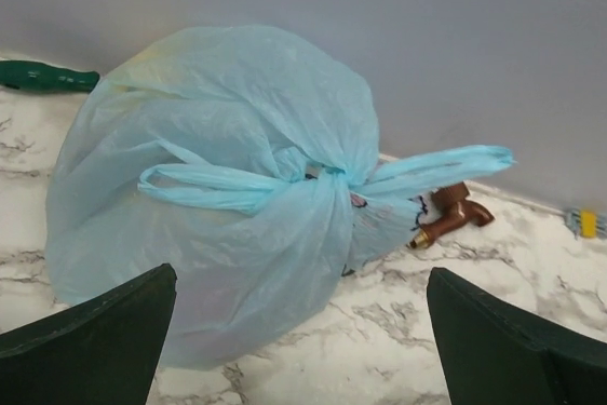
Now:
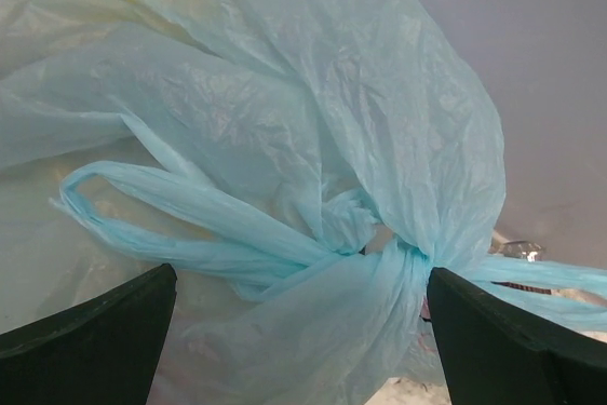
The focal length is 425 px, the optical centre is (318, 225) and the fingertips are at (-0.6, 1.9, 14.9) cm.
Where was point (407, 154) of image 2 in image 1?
[308, 117]
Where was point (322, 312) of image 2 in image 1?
[289, 210]
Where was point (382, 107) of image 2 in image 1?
[286, 97]
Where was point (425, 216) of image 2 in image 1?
[331, 147]
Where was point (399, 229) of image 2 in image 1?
[320, 158]
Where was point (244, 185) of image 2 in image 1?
[230, 158]
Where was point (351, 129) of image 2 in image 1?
[274, 113]
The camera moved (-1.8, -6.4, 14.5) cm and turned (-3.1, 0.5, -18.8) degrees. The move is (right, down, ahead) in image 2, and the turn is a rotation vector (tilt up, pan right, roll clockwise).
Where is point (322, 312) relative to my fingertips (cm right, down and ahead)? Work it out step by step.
Match in image 1: (289, 210)
Lens distortion: small
With the camera's turn undone = (289, 210) rotated by (3.1, -0.5, 18.8) degrees = (295, 178)
Disparity in y = 178 - 312 = -134 px
Pixels from centre = 178 - 225 = -47 px
Depth = (focal length * move down - pixels from centre * move ahead) / disparity = (425 * (-6.4) - (-47) * 14.5) / (-134) = (-2720 - (-681.5)) / (-134) = -2038.5 / (-134) = 15.2 cm
Right of the camera = (x - centre x) * depth / focal length = (322 - 318) * 15.2 / 425 = 0.1 cm
Down from the camera = (y - centre y) * depth / focal length = (312 - 225) * 15.2 / 425 = 3.1 cm
Offset = (right, down, depth) - fingertips = (0.1, 3.1, 15.2) - (-0.6, 1.9, 14.9) = (0.7, 1.2, 0.3) cm
Between the fingers? maybe
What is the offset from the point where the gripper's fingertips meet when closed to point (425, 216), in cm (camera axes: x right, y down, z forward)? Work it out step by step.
Match in image 1: (331, 147)
Lens distortion: small
With the camera's turn undone = (331, 147) rotated by (3.1, -0.5, 18.8) degrees = (356, 131)
Disparity in y = 131 - 216 = -85 px
Pixels from centre = 131 - 225 = -94 px
Depth = (focal length * move down - pixels from centre * move ahead) / disparity = (425 * (-6.4) - (-94) * 14.5) / (-85) = (-2720 - (-1363)) / (-85) = -1357 / (-85) = 16.0 cm
Right of the camera = (x - centre x) * depth / focal length = (425 - 318) * 16.0 / 425 = 4.0 cm
Down from the camera = (y - centre y) * depth / focal length = (216 - 225) * 16.0 / 425 = -0.3 cm
Offset = (right, down, depth) - fingertips = (4.0, -0.3, 16.0) - (-0.6, 1.9, 14.9) = (4.6, -2.2, 1.1) cm
Between the fingers? no
